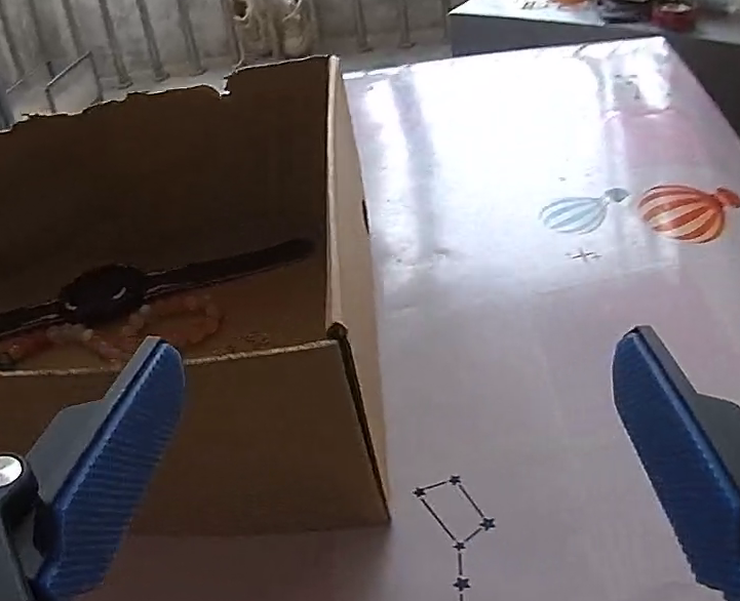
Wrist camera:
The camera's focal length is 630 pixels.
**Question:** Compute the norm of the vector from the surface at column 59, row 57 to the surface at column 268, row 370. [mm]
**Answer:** That's roughly 2336 millimetres.

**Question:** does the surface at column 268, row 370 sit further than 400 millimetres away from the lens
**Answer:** no

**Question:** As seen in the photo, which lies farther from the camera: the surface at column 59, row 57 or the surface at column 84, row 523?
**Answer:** I'd go with the surface at column 59, row 57.

